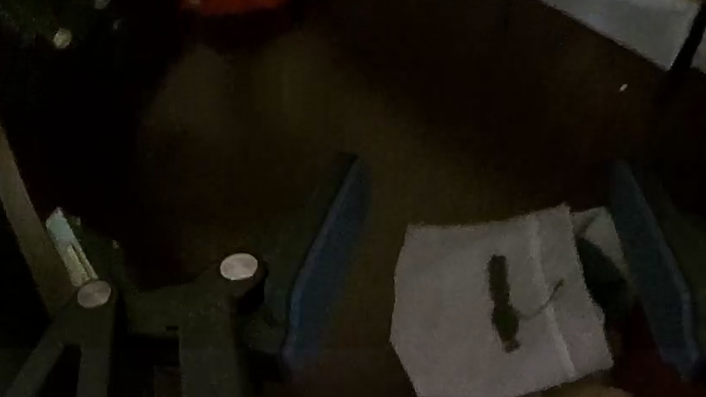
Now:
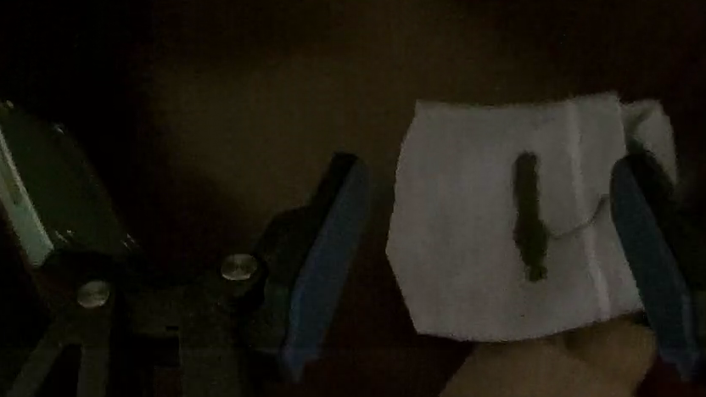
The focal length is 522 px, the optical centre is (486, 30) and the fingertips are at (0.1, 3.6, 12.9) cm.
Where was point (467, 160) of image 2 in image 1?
[450, 265]
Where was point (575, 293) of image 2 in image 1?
[545, 359]
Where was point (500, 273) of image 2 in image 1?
[482, 348]
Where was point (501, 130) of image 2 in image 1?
[476, 240]
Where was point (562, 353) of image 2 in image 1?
out of view
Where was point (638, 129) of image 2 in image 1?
[587, 231]
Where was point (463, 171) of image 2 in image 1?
[447, 274]
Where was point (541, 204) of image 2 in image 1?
[511, 293]
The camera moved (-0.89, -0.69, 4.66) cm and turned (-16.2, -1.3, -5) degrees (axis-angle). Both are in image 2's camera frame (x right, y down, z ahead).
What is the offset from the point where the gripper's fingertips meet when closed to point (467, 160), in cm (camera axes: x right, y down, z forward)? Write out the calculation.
Same point in image 1: (450, 265)
Lens distortion: too large to triangulate
Depth ≈ 15.6 cm
Right of the camera = (x - centre x) * depth / focal length = (467 - 486) * 15.6 / 522 = -0.6 cm
Down from the camera = (y - centre y) * depth / focal length = (160 - 30) * 15.6 / 522 = 3.9 cm
From the fingertips = (right, down, depth) - fingertips = (-0.6, 3.9, 15.6) - (0.1, 3.6, 12.9) = (-0.7, 0.3, 2.7) cm
Would closing now pinch that exact spot? no
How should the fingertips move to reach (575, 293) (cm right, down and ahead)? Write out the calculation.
Same point in image 1: (545, 359)
Lens distortion: too large to triangulate
Depth ≈ 13.3 cm
Right of the camera ≈ 2.5 cm
Down from the camera ≈ 7.5 cm
From the fingertips = (right, down, depth) - fingertips = (2.5, 7.5, 13.3) - (0.1, 3.6, 12.9) = (2.4, 3.9, 0.4) cm
Would closing now pinch that exact spot? no
